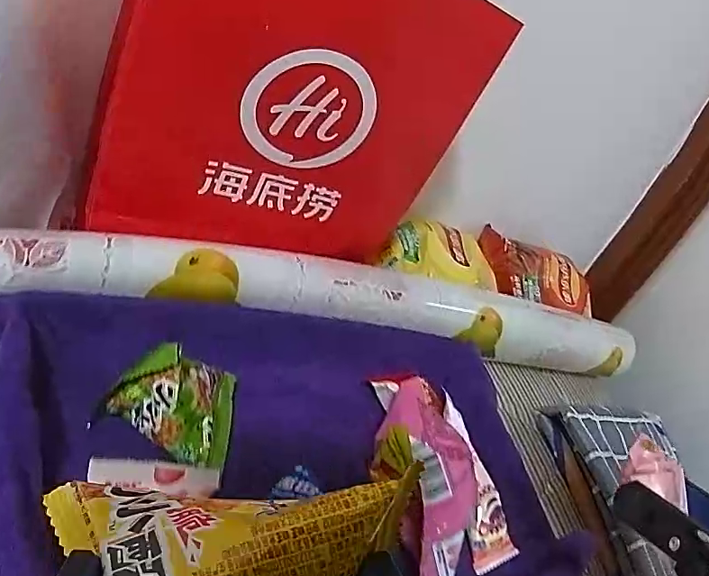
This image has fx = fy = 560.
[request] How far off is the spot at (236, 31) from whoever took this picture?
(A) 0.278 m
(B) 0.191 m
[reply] (A) 0.278 m
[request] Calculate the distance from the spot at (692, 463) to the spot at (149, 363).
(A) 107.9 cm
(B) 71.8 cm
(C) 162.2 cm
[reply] (B) 71.8 cm
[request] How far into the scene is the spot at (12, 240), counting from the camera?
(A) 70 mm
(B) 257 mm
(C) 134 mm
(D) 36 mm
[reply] (B) 257 mm
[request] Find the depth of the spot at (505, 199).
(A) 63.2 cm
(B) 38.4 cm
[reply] (A) 63.2 cm
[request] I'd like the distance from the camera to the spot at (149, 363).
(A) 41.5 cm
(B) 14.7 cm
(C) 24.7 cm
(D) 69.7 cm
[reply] (C) 24.7 cm
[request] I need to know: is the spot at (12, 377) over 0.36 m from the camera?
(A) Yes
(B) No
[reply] (B) No
